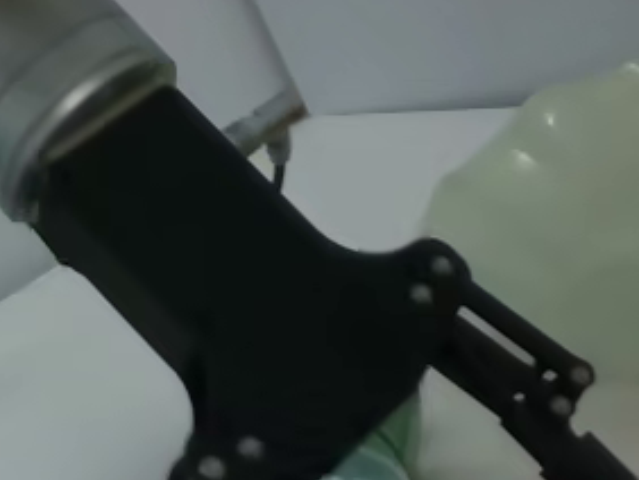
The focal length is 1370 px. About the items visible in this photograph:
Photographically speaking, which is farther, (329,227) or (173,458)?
(329,227)

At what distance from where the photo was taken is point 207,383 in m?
0.293

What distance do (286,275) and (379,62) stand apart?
0.574 m

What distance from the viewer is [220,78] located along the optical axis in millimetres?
943

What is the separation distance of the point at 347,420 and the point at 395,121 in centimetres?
57.1

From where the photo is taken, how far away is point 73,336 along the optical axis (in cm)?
74.0

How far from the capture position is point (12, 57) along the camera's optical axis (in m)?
0.311

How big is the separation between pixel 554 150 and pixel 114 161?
0.912 feet

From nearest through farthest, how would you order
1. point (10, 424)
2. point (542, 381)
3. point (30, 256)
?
1. point (542, 381)
2. point (10, 424)
3. point (30, 256)

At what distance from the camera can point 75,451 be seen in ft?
1.947

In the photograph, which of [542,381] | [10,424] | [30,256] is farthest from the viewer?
[30,256]

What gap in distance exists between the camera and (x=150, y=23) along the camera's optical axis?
0.916 m

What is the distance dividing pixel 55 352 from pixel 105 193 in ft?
1.438

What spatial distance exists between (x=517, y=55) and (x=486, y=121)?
0.039 m

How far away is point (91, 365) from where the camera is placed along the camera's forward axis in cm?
68.4

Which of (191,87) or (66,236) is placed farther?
(191,87)

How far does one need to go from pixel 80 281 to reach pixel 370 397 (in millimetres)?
552

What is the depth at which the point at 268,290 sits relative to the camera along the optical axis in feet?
0.985

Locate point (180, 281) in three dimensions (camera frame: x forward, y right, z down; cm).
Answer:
(30.0, -3.1, 0.9)

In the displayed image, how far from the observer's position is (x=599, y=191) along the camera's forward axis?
547 mm

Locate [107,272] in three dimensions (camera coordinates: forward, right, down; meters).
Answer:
(0.307, -0.048, 0.007)

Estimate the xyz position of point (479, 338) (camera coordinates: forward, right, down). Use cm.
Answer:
(33.9, 3.9, 2.4)
